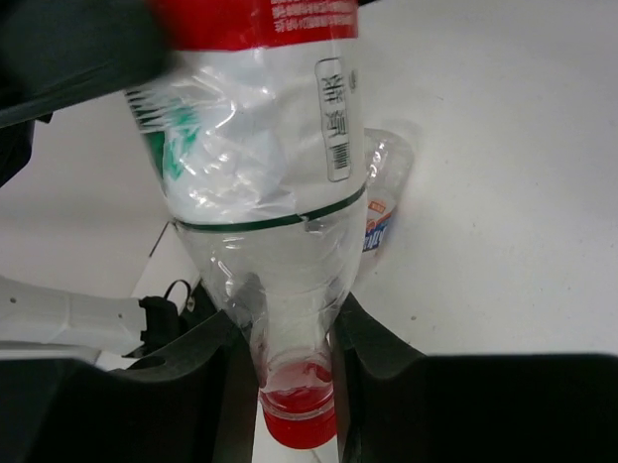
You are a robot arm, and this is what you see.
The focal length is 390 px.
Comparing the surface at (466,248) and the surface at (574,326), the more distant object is the surface at (466,248).
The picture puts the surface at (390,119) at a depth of 496 mm.
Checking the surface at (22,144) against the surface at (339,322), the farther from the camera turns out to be the surface at (22,144).
